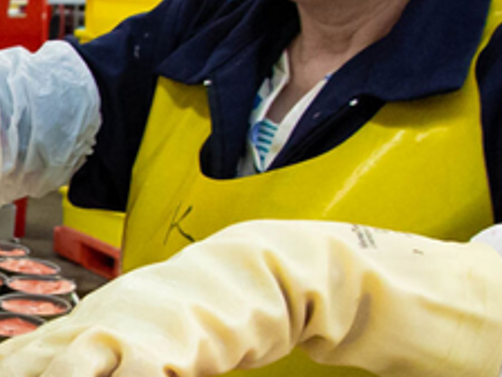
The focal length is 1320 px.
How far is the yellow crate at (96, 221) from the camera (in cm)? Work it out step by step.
Endpoints: (60, 189), (121, 246)
Physical size ≈ 14.4 cm
Size in the image = √((121 − 60)² + (246 − 189)²) = 83 px
Depth = focal length × physical size / size in the image = 1320 × 14.4 / 83 = 229.0 cm
